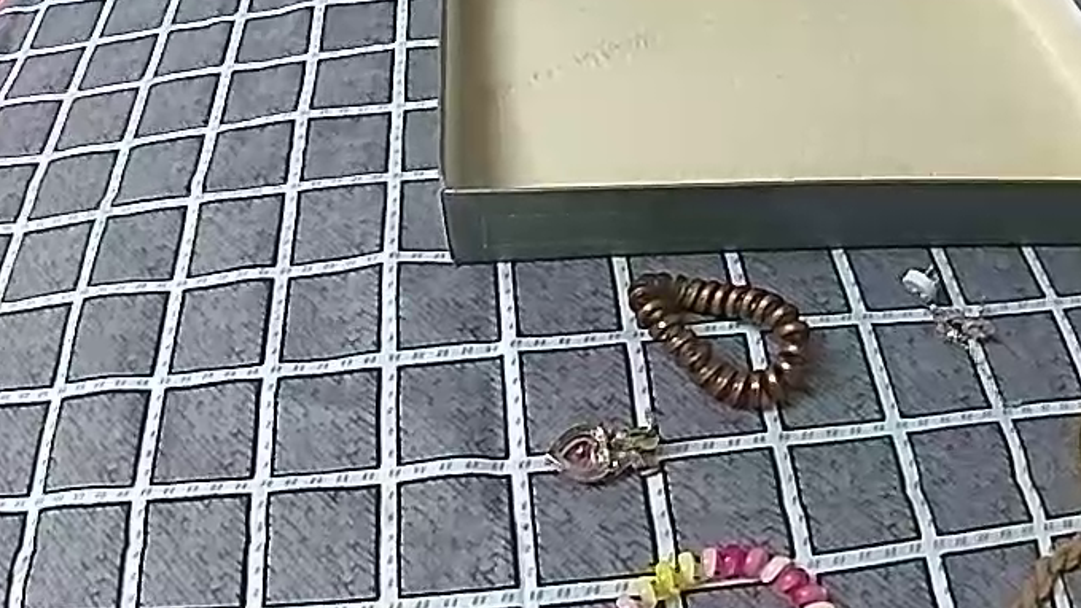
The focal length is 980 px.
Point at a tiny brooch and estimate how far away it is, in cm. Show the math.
Location: (597, 454)
Edge pixels: (555, 464), (657, 439)
Apparent size = √((657 − 555)² + (464 − 439)²) = 105 px
Actual size ≈ 3.1 cm
Depth = focal length × actual size ÷ apparent size = 980 × 3.1 ÷ 105 = 28.9 cm
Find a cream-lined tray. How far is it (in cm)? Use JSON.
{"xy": [659, 74], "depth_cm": 38.6}
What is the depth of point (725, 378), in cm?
29.5
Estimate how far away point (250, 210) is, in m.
0.36
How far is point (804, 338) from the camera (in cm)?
29.6
